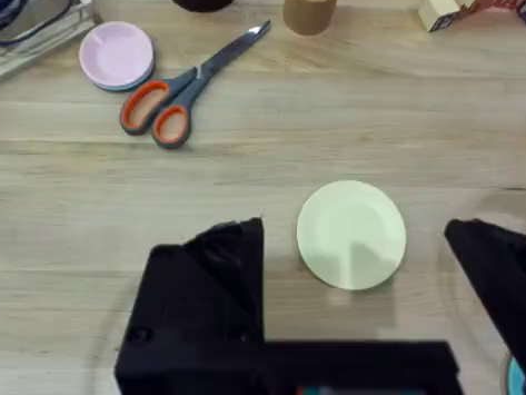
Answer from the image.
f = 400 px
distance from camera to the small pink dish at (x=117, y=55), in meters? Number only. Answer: 0.454
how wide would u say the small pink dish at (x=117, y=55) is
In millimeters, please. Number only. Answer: 83
